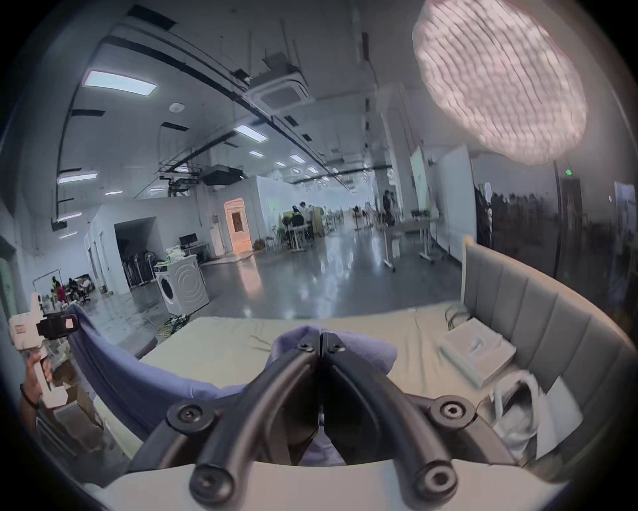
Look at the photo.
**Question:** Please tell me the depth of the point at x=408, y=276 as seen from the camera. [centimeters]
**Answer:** 264.9cm

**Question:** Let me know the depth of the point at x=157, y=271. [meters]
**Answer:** 2.229m

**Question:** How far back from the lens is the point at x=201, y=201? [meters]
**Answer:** 6.695m

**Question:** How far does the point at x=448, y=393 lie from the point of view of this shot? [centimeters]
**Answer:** 43.4cm

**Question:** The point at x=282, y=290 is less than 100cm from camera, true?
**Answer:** nope

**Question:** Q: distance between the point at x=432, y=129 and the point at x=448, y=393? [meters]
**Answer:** 6.892m

